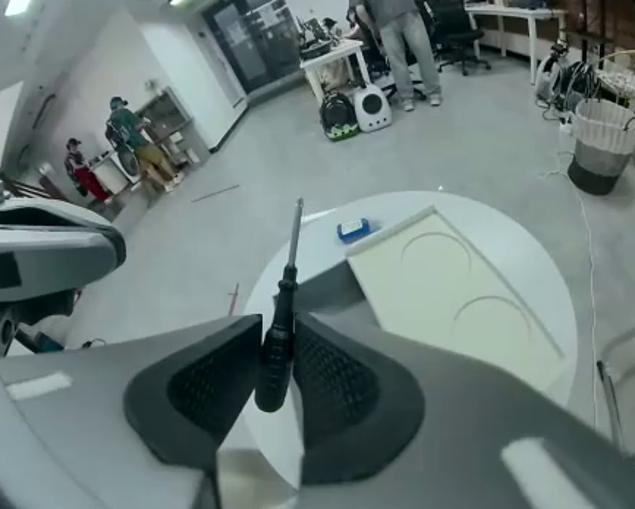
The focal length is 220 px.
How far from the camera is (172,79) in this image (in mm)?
2012

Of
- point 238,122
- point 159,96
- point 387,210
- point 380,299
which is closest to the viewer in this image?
point 380,299

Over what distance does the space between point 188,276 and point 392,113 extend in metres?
2.206

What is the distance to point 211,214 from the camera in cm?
182.3

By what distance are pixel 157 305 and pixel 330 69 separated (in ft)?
11.073

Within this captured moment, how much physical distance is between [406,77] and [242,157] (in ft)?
6.404

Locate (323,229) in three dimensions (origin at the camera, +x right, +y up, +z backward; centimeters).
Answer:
(1.2, 4.9, -43.9)

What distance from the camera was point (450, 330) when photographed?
20.6 centimetres

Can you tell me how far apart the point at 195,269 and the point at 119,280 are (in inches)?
43.56

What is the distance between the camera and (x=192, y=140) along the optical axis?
2.642 m

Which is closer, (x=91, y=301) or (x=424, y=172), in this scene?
(x=424, y=172)

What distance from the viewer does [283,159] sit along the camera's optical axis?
196.5 cm

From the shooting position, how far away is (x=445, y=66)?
203.9 centimetres

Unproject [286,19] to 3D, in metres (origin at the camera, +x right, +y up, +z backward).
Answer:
(-0.422, 4.325, -2.721)

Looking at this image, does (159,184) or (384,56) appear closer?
(384,56)

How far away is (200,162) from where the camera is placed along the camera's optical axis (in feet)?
9.540

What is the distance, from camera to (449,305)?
21.7 centimetres

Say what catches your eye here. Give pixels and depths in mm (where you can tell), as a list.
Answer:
- cream box [462, 280]: 223 mm
- black-handled screwdriver [276, 352]
- round white table [541, 258]
